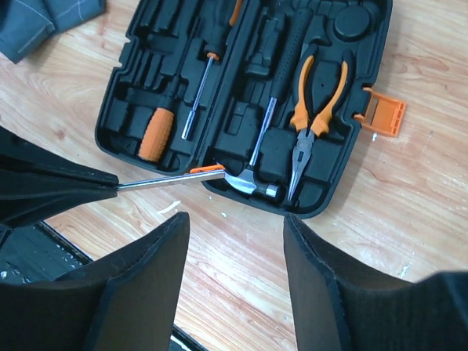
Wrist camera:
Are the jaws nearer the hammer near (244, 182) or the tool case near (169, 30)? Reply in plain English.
The hammer, it's closer.
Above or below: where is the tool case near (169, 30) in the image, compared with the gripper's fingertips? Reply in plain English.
The tool case near (169, 30) appears above the gripper's fingertips in the image.
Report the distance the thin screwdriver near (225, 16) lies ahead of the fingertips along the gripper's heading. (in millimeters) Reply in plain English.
Estimated 284 mm.
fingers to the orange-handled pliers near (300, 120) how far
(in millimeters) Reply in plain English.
About 188 mm.
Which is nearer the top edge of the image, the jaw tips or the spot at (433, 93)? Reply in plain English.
The spot at (433, 93) is nearer the top of the image than the jaw tips.
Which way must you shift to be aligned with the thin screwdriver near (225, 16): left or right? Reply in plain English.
Left, that's it.
